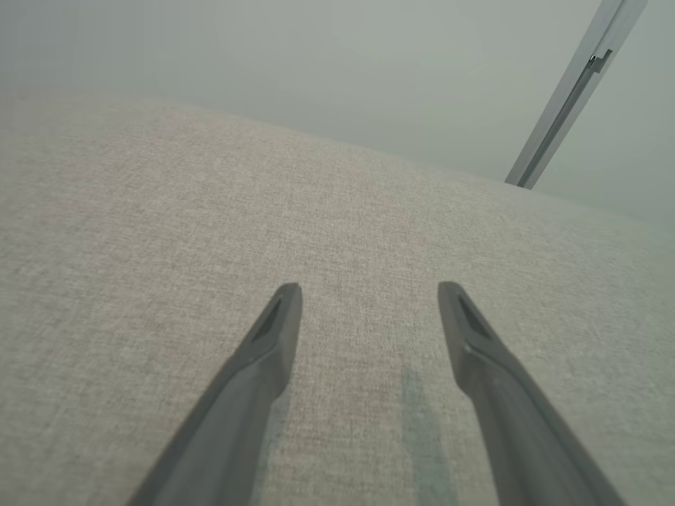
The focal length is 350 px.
(1) How far is the point at (301, 83) away from the point at (31, 409), in centimetres?
Solution: ~54.2 centimetres
(2) Would you say the point at (524, 265) or the point at (110, 94) is farther from the camera?
Solution: the point at (110, 94)
(3) Estimate how far from the lens the point at (301, 83) is. Use centimetres.
Solution: ~54.7 centimetres
(4) In three-dimensional space, how far apart are the point at (93, 455) and the point at (234, 393), in centimetres?
Solution: ~5.4 centimetres
(5) Is the point at (93, 455) nearer the camera than the point at (277, 150), or is it the reverse?
Solution: the point at (93, 455)
(6) Depth of the point at (31, 409) from the viewer, in centimetres?
Solution: ~10.2 centimetres
(7) What is the distance between the camera and the point at (234, 393), in centimetres?
Solution: ~7.3 centimetres
